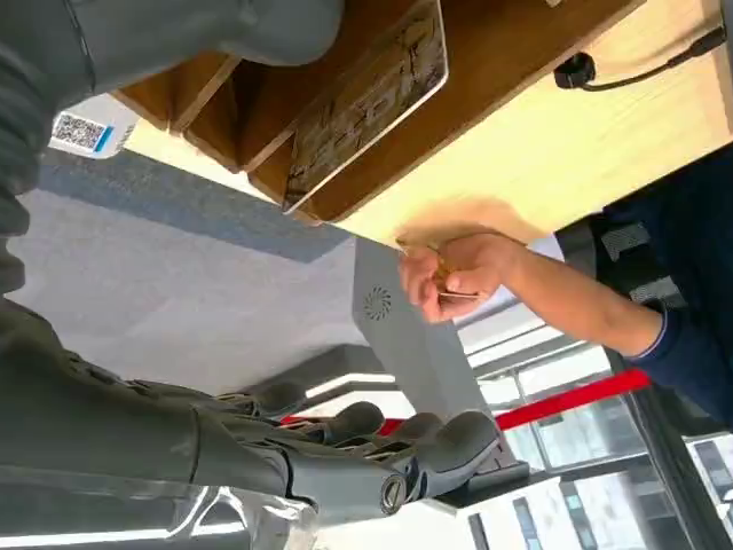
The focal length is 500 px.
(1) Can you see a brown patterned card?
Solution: Yep.
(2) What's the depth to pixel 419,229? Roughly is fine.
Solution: Along the camera's viewing axis, pixel 419,229 is 50 centimetres out.
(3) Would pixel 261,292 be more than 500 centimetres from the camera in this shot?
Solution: Nope.
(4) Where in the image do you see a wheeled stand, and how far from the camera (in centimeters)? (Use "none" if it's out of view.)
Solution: none
